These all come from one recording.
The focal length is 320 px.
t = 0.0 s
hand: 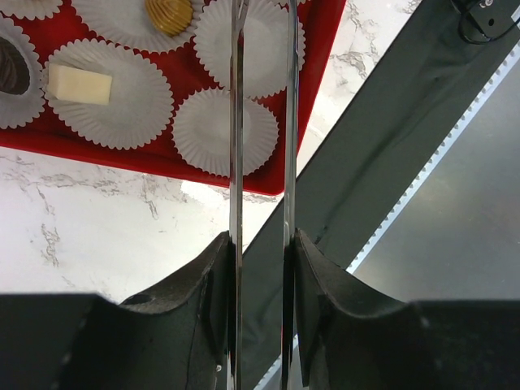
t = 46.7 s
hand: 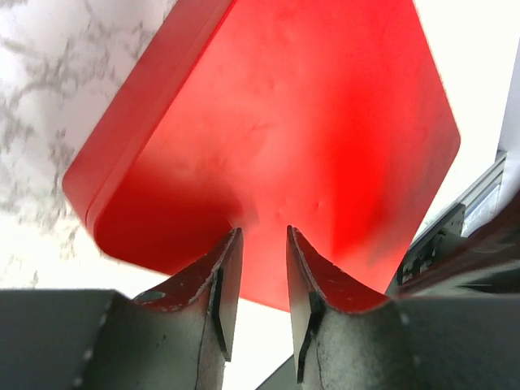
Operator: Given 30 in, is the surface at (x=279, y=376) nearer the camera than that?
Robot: Yes
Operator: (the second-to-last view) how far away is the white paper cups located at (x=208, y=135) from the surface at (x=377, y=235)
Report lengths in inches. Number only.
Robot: 8.7
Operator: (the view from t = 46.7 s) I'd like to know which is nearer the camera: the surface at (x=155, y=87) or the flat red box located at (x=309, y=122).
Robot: surface at (x=155, y=87)
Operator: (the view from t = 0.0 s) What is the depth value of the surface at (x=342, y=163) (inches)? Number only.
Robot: 12.2
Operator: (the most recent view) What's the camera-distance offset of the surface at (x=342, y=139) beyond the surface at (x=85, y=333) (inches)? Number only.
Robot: 5.8
